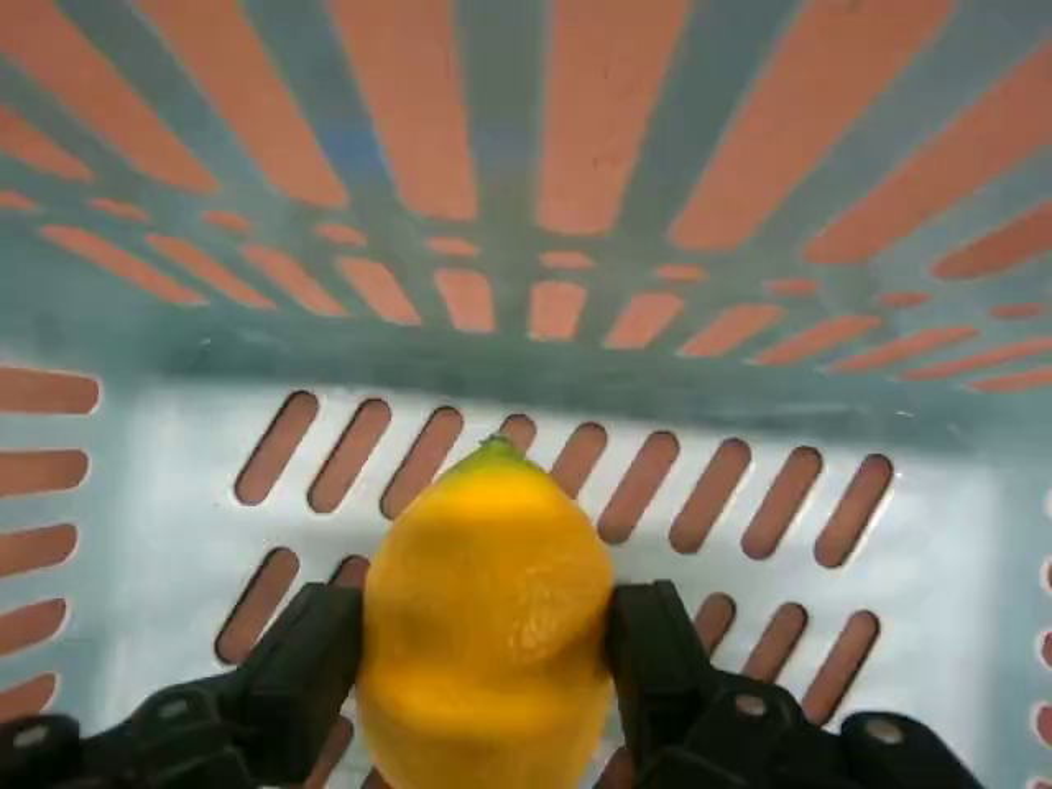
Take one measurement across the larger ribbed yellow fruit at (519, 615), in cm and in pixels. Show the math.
True span ≈ 5.0 cm
Edges: (366, 611), (604, 618)
Apparent span = √((604 - 366)² + (618 - 611)²) = 238 px
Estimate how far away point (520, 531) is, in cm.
13.2
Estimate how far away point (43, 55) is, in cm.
6.8
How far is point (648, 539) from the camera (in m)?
0.190
